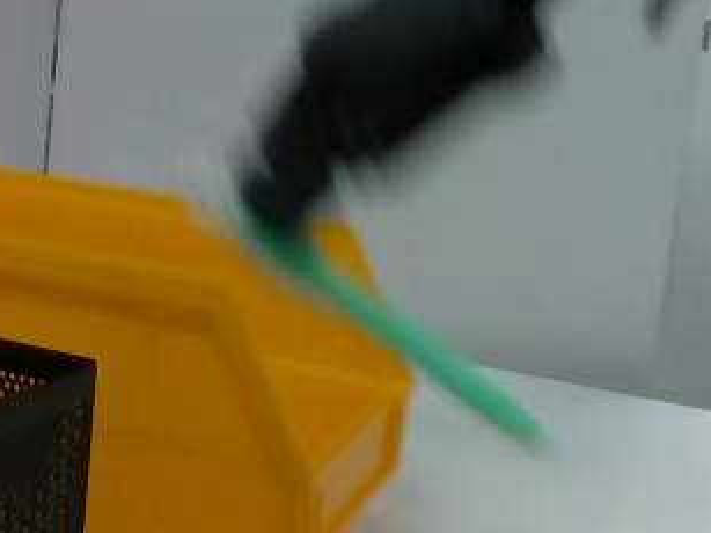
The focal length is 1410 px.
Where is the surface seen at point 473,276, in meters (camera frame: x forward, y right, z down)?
(0.885, 0.073, 0.006)

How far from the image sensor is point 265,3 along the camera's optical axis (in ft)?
2.887

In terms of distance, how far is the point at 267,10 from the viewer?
0.880 meters

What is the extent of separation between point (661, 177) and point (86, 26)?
0.375m

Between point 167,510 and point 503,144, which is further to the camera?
point 503,144

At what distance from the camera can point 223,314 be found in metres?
0.452

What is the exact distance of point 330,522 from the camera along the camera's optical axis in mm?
493

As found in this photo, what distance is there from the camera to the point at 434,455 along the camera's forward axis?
0.688m

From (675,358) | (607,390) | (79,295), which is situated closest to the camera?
(79,295)

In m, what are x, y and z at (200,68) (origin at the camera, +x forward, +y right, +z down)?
(0.898, -0.099, -0.128)

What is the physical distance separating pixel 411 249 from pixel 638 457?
0.226 meters

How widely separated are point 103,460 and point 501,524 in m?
0.200

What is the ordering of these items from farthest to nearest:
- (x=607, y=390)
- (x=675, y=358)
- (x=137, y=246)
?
1. (x=675, y=358)
2. (x=607, y=390)
3. (x=137, y=246)

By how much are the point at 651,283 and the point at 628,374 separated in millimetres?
58

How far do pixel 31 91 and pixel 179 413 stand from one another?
481mm

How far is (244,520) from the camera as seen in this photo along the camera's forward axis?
1.544ft

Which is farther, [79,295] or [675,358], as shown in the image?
[675,358]

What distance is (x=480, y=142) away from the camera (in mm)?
868

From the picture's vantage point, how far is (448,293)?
35.06 inches

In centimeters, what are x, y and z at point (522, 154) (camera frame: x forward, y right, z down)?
(86.4, 10.1, -6.9)

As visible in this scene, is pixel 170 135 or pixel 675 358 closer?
pixel 170 135

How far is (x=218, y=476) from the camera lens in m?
0.469

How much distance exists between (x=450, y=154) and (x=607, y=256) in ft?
0.370
